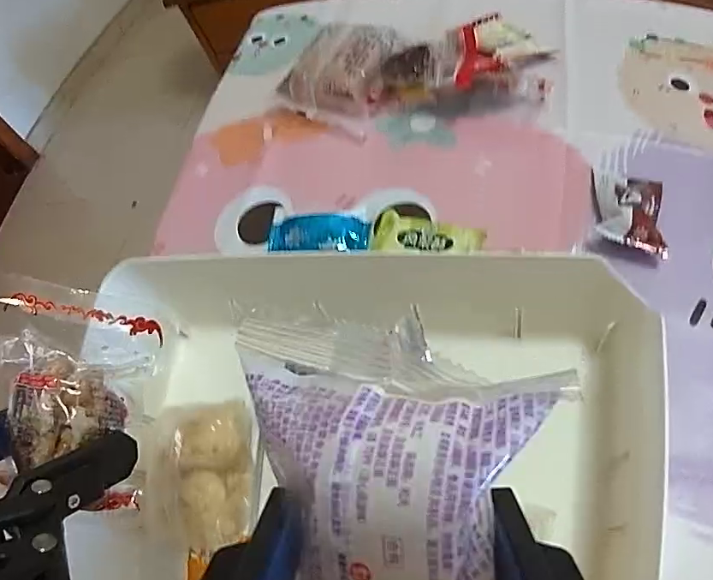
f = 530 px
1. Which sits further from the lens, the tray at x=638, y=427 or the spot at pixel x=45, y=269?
The spot at pixel x=45, y=269
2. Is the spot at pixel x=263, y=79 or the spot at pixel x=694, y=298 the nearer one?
The spot at pixel x=694, y=298
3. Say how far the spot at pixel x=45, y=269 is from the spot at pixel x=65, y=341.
1567 millimeters
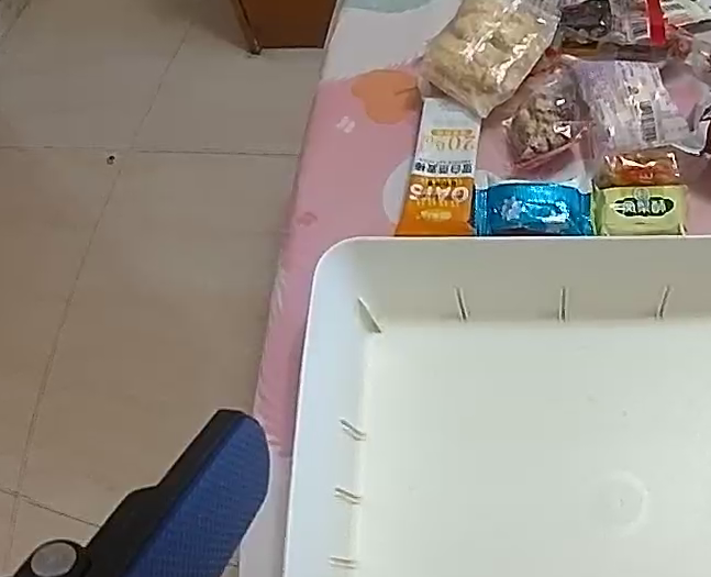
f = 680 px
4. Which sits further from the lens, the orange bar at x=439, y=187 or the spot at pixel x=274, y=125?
The spot at pixel x=274, y=125
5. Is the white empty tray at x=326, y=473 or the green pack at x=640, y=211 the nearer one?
The white empty tray
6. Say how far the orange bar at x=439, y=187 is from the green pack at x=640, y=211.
130 millimeters
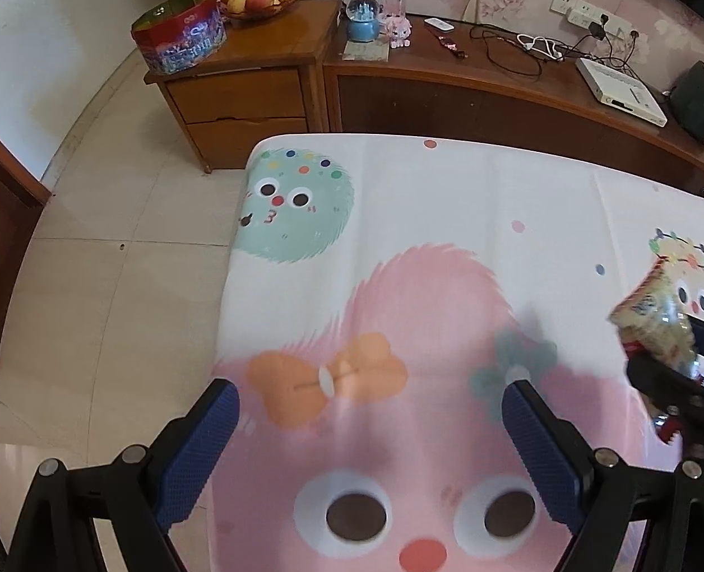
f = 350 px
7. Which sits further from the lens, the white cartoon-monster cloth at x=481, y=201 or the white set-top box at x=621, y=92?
The white set-top box
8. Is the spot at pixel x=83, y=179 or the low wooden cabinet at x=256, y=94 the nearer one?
The low wooden cabinet at x=256, y=94
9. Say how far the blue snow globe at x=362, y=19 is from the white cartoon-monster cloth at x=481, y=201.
858 millimeters
